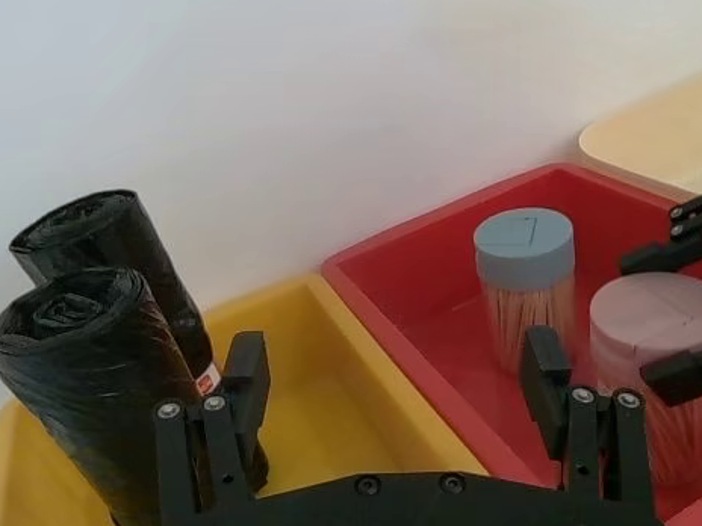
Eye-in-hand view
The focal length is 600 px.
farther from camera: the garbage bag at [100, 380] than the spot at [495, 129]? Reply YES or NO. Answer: NO
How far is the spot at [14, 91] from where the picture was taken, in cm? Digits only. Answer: 28.4
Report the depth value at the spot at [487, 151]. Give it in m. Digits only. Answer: 0.395
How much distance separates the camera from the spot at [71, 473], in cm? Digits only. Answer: 33.0
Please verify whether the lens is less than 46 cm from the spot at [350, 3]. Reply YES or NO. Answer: YES
